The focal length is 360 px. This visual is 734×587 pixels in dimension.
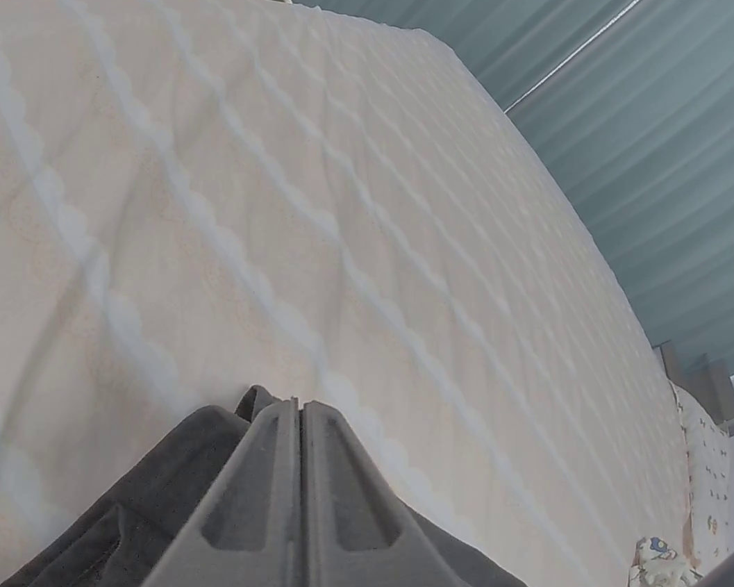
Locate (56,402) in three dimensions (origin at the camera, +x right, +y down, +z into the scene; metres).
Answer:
(-0.123, 0.051, 0.114)

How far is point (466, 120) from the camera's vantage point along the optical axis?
0.672 meters

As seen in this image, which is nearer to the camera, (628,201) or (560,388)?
(560,388)

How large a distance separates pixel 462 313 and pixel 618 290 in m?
1.034

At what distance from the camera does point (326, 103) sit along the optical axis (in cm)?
34.3

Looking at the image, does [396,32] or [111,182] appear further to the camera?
[396,32]

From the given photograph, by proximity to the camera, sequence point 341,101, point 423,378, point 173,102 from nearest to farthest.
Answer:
point 173,102 → point 423,378 → point 341,101

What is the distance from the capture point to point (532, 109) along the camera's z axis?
4.111ft

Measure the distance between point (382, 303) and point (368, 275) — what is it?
0.023 m

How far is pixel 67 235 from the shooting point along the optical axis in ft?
0.446

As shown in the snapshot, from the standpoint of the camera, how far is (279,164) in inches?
10.23

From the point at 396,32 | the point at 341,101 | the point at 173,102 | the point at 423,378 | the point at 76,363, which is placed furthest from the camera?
the point at 396,32

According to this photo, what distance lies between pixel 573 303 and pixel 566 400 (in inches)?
9.54

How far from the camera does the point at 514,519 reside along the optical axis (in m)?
0.291

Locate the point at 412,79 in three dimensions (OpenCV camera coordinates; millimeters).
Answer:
(94, -373, 575)

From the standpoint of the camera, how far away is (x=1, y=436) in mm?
94

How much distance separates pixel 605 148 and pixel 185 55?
151.5 centimetres

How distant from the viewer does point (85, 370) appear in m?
0.127

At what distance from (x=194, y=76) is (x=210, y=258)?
0.161 metres

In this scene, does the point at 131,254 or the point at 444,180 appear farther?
the point at 444,180

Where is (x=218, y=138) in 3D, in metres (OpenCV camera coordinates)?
(-0.105, -0.110, 0.227)

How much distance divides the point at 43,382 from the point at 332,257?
19.2 cm

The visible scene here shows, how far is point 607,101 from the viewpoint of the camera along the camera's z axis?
1.124 meters
